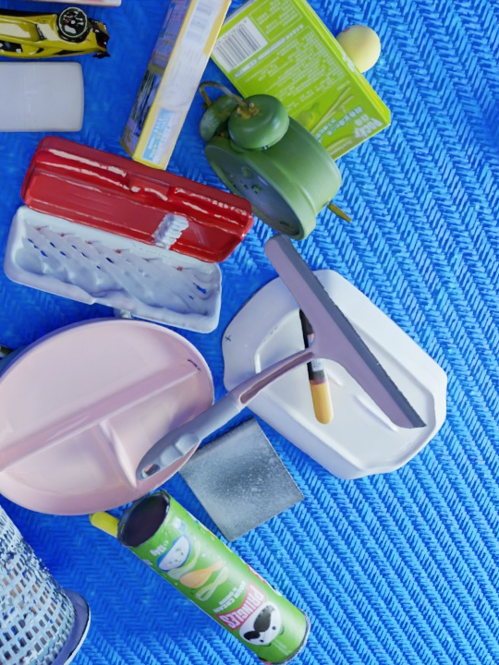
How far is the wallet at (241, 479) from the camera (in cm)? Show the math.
Edge pixels: (214, 439), (266, 521)
Physical size across the view ≈ 10.1 cm
Size in the image = √((266 − 214)² + (521 − 439)²) = 97 px
Focal length ≈ 850 px
Distance = focal length × physical size ÷ size in the image = 850 × 10.1 ÷ 97 = 88.5 cm
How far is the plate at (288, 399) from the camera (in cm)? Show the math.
Edge pixels: (248, 298), (420, 450)
Physical size across the view ≈ 22.9 cm
Size in the image = √((420 − 248)² + (450 − 298)²) = 230 px
Distance = focal length × physical size ÷ size in the image = 850 × 22.9 ÷ 230 = 84.6 cm
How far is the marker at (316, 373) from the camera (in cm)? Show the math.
Edge pixels: (304, 313), (322, 424)
Physical size across the view ≈ 10.7 cm
Size in the image = √((322 − 304)² + (424 − 313)²) = 112 px
Distance = focal length × physical size ÷ size in the image = 850 × 10.7 ÷ 112 = 81.2 cm
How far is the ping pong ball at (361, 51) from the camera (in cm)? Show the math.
Edge pixels: (346, 27), (374, 65)
Physical size across the view ≈ 4.0 cm
Size in the image = √((374 − 346)² + (65 − 27)²) = 47 px
Distance = focal length × physical size ÷ size in the image = 850 × 4.0 ÷ 47 = 72.3 cm
